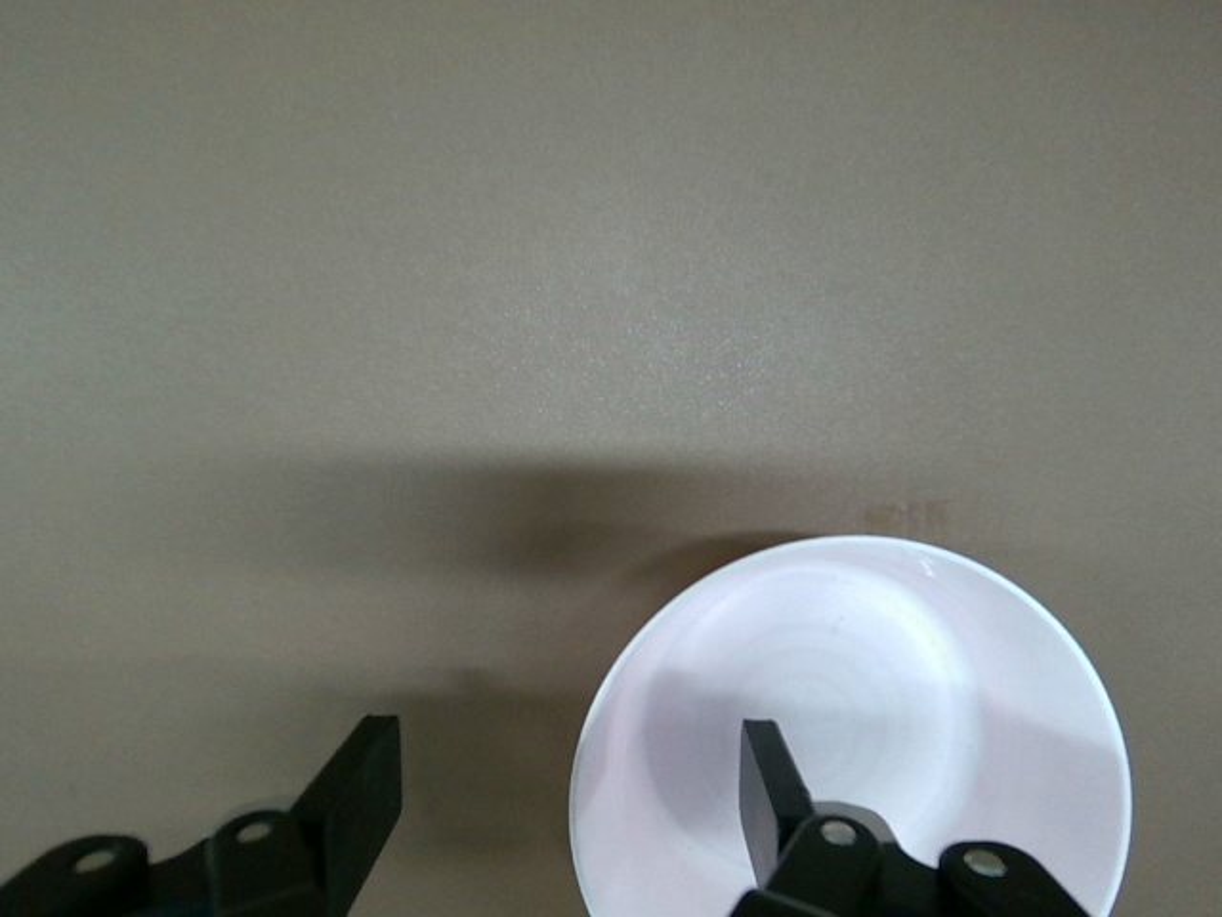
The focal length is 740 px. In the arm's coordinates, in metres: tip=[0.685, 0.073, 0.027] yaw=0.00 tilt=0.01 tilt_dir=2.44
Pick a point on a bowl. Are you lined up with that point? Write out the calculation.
Bowl: pixel (898, 709)
Going straight down, the gripper lands at: (580, 685)
Gap right in the image: about 0.085 m
Gap up in the image: about -0.007 m
Image right, in the arm's axes = (cos(yaw), sin(yaw)) = (cos(0.00), sin(0.00)) = (1.000, 0.000)
Image up, in the arm's axes = (-sin(yaw), cos(yaw)) = (0.000, 1.000)
Move = gap right * image right + gap up * image up = 0.085 * (1.000, 0.000) + (-0.007) * (0.000, 1.000) = (0.085, -0.007) m
Goal = tip + move = (0.685, 0.073) + (0.085, -0.007) = (0.770, 0.066) m
Distance to move = sqrt(0.085^2 + (-0.007)^2) = 0.085 m
Lined up (within 0.02 m)? 0.085 >= 0.02, so no
